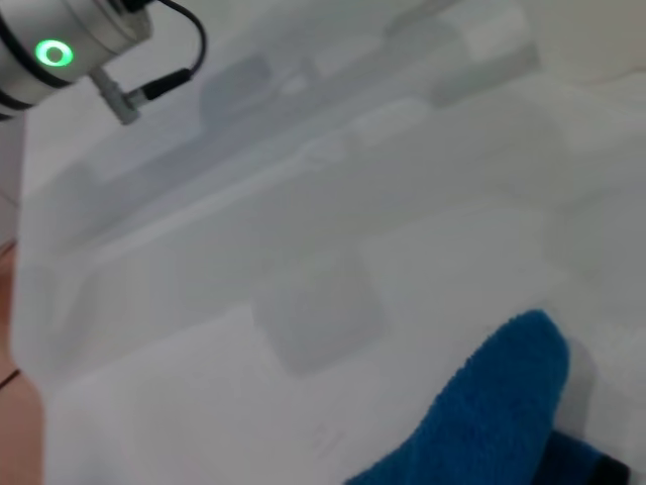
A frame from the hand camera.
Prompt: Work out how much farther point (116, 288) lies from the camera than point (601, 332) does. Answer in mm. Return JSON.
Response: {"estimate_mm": 116}

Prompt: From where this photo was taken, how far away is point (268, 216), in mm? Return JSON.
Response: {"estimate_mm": 339}

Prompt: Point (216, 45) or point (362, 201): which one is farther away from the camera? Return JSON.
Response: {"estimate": "point (216, 45)"}

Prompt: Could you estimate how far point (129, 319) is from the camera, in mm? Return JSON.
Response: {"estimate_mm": 342}

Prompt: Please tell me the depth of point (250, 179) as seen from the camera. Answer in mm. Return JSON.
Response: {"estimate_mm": 357}

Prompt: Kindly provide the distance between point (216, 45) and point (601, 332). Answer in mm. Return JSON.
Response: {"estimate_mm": 319}

